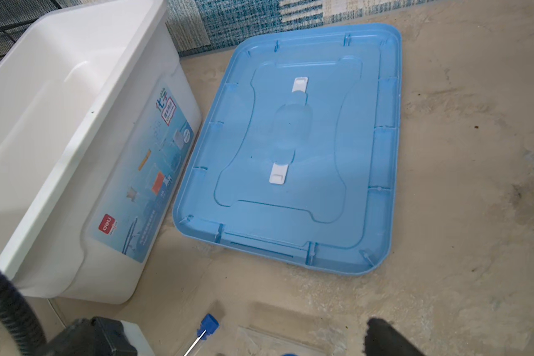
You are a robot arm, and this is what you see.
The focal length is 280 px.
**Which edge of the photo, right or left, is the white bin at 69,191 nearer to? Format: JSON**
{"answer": "left"}

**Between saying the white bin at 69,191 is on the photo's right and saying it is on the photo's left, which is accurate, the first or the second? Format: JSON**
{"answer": "the second"}

